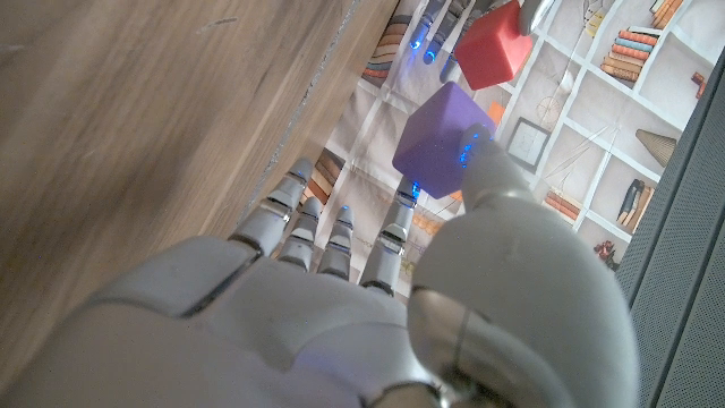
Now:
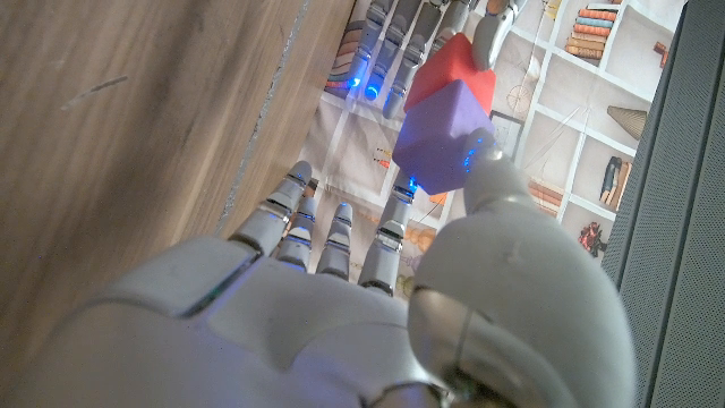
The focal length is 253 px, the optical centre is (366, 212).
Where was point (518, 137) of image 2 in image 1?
[542, 147]
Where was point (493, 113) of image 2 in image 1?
[521, 120]
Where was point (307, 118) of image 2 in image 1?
[343, 101]
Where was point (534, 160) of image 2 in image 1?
[555, 171]
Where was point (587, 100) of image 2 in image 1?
[616, 120]
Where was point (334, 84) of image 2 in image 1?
[371, 72]
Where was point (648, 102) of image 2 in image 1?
[679, 130]
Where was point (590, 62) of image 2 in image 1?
[625, 84]
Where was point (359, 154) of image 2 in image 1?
[387, 141]
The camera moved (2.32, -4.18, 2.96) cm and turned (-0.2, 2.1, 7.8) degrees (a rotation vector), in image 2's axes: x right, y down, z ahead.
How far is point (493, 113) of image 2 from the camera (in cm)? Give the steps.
Same point in image 1: (521, 120)
Lens distortion: small, but non-square pixels can throw off triangulation
Depth ≈ 62.8 cm
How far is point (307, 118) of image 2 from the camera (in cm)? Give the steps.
Same point in image 1: (343, 101)
Lens distortion: small, but non-square pixels can throw off triangulation
Depth ≈ 55.4 cm
